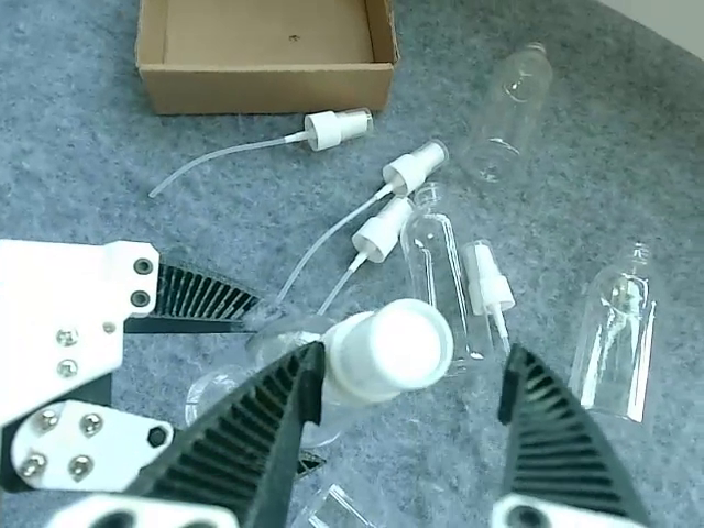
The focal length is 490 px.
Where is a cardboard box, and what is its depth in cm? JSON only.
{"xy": [265, 87], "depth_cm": 30.5}
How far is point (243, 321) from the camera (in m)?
0.17
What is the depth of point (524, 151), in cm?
33.9
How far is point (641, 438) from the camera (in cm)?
27.0
